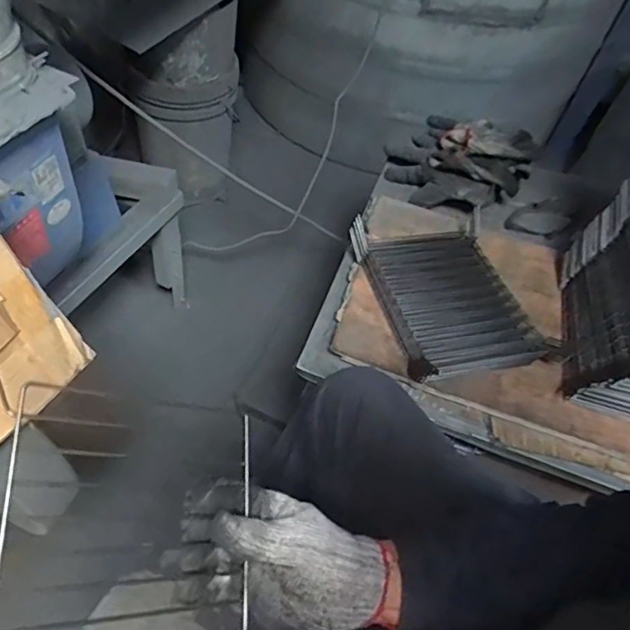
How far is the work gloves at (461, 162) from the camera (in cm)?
99.7
